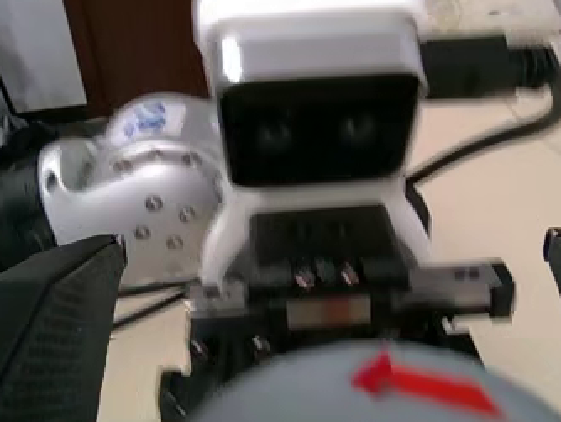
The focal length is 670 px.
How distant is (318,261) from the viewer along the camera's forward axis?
0.502ft

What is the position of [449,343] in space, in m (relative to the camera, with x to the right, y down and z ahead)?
(0.039, 0.031, 0.153)

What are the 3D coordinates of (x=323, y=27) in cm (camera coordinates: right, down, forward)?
(0.8, -3.6, 12.9)

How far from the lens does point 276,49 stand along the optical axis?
0.13 meters

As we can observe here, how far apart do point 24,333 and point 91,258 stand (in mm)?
23

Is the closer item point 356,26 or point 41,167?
point 356,26

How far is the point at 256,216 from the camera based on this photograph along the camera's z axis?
0.17m

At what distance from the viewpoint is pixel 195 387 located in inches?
5.90

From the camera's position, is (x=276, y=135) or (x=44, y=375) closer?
(x=44, y=375)

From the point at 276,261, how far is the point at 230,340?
0.068 ft

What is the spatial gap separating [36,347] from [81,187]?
160mm

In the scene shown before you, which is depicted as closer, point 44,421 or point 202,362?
point 44,421

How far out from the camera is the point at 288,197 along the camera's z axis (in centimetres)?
16.3

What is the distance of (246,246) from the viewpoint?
163mm

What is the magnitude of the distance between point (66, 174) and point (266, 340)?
0.11m

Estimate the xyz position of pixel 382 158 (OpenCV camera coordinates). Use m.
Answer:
(0.023, -0.012, 0.154)

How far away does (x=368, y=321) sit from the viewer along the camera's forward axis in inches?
5.82

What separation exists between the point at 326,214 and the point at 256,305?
0.03m

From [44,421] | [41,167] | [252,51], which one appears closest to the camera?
[44,421]

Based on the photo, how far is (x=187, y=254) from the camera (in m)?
0.23

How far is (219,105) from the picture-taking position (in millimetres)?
133

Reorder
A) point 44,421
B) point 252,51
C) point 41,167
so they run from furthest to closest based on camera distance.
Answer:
1. point 41,167
2. point 252,51
3. point 44,421

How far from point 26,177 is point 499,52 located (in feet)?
0.52
